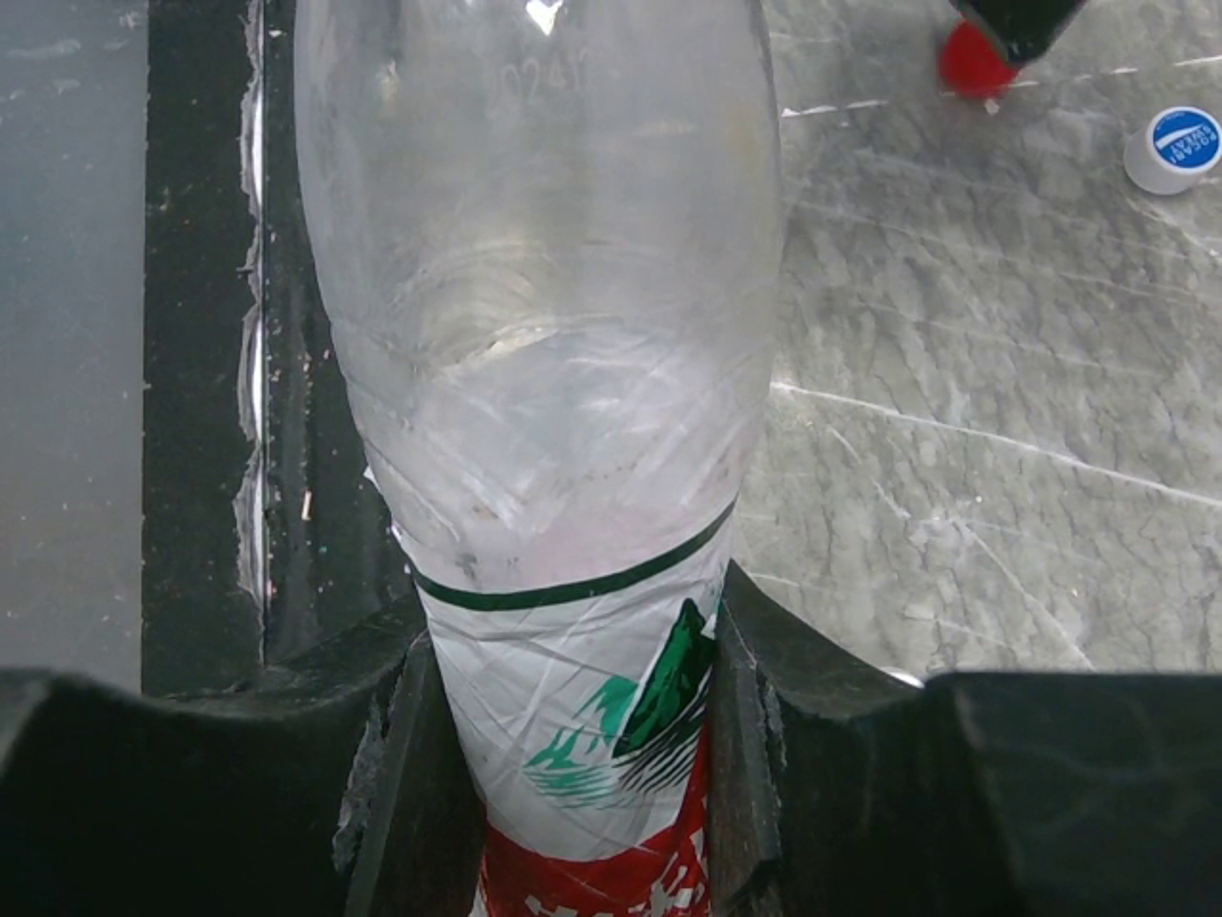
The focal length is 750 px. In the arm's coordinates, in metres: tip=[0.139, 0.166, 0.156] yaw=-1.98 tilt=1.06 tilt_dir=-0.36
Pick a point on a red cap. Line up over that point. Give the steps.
Red cap: at (974, 67)
Spot straight below the gripper: (597, 548)
Error right in the picture ≈ 0.137 m
Error up in the picture ≈ 0.205 m
Picture right, in the arm's axes = (cos(yaw), sin(yaw)) = (cos(-1.98), sin(-1.98)) = (-0.398, -0.917)
Picture up, in the arm's axes = (-sin(yaw), cos(yaw)) = (0.917, -0.398)
Move = error right × picture right + error up × picture up = 0.137 × (-0.398, -0.917) + 0.205 × (0.917, -0.398) = (0.133, -0.207) m
New position = tip + move = (0.139, 0.166) + (0.133, -0.207) = (0.272, -0.041) m
Distance to move = √(0.133² + (-0.207)²) = 0.246 m
Lined up before the move (within 0.02 m)? 0.246 ≥ 0.02, so no
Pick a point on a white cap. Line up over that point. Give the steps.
White cap: at (1169, 157)
Spot straight below the gripper: (597, 548)
Error right in the picture ≈ 0.205 m
Error up in the picture ≈ 0.159 m
Picture right, in the arm's axes = (cos(yaw), sin(yaw)) = (cos(-1.98), sin(-1.98)) = (-0.398, -0.917)
Picture up, in the arm's axes = (-sin(yaw), cos(yaw)) = (0.917, -0.398)
Move = error right × picture right + error up × picture up = 0.205 × (-0.398, -0.917) + 0.159 × (0.917, -0.398) = (0.064, -0.251) m
New position = tip + move = (0.139, 0.166) + (0.064, -0.251) = (0.203, -0.085) m
Distance to move = √(0.064² + (-0.251)²) = 0.259 m
Lined up before the move (within 0.02 m)? 0.259 ≥ 0.02, so no
